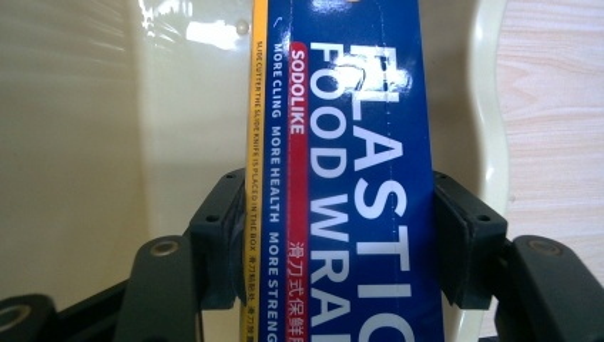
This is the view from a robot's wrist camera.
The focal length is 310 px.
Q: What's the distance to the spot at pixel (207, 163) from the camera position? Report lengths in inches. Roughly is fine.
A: about 9 in
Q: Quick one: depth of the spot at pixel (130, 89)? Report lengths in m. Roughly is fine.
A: about 0.20 m
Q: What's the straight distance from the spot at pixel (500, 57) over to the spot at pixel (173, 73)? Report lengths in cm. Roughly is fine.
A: about 25 cm
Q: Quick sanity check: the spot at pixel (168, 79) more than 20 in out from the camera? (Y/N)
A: N
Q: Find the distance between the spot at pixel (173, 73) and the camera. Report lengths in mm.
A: about 209 mm
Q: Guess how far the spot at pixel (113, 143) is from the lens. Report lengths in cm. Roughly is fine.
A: about 18 cm
